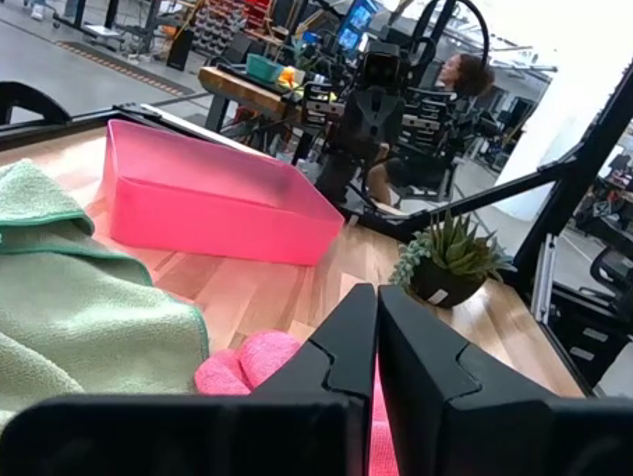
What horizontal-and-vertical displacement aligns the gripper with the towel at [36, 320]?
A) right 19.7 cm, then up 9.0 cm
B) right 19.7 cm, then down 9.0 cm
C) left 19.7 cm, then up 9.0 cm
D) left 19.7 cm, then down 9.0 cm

D

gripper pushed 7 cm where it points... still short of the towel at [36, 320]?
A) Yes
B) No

A

